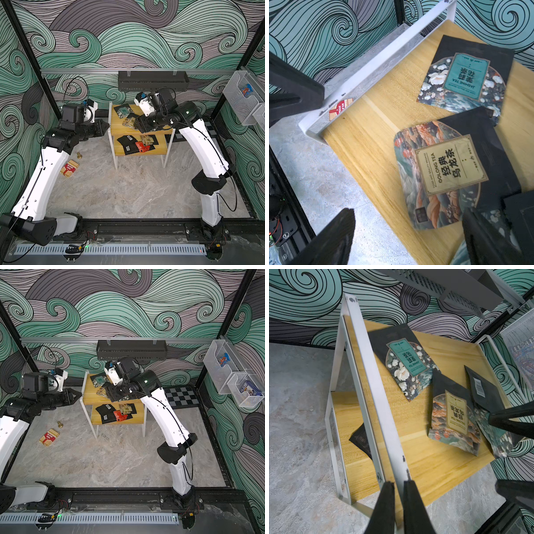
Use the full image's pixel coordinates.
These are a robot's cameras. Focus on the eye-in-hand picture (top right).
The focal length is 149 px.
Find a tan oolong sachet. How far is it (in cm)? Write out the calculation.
Pixel: (449, 170)
Edge pixels: (405, 198), (511, 167)
Span in pixels = √((511 - 405)² + (198 - 167)²) = 110 px
Actual span ≈ 9.2 cm
Depth = focal length × actual span / span in pixels = 149 × 9.2 / 110 = 12.5 cm
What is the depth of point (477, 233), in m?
0.080
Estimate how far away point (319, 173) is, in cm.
47.6
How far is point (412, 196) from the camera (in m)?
0.125
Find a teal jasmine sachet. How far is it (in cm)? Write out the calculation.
Pixel: (465, 75)
Edge pixels: (430, 65), (506, 87)
Span in pixels = √((506 - 430)² + (87 - 65)²) = 79 px
Actual span ≈ 8.1 cm
Depth = focal length × actual span / span in pixels = 149 × 8.1 / 79 = 15.3 cm
